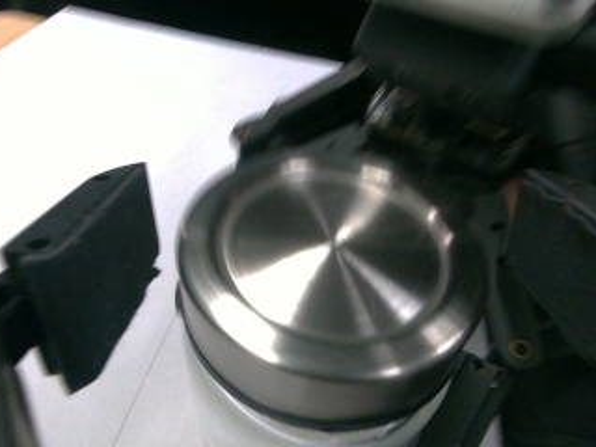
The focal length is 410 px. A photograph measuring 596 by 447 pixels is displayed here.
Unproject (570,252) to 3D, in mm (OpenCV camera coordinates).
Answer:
(49, 5, 71)

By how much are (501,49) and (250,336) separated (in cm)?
8.1

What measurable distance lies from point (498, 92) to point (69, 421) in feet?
0.798

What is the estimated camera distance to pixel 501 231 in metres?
0.112

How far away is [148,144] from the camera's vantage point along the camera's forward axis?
1.173 ft

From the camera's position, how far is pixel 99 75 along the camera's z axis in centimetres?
42.1

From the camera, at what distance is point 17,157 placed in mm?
335

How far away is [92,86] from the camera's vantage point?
1.335 feet

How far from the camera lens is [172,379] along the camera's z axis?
230 mm

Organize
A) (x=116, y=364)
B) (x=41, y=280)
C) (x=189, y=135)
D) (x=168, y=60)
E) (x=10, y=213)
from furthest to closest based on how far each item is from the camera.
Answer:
1. (x=168, y=60)
2. (x=189, y=135)
3. (x=10, y=213)
4. (x=116, y=364)
5. (x=41, y=280)

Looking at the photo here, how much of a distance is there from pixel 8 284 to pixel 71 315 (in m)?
0.011

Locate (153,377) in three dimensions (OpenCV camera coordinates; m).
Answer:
(-0.081, 0.087, 0.230)

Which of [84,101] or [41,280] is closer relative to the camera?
[41,280]

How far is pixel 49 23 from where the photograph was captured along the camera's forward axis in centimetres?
48.2

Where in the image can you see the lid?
[338, 259]

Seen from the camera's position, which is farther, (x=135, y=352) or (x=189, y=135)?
(x=189, y=135)

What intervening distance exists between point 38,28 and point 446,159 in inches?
20.99

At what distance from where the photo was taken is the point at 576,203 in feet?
0.232
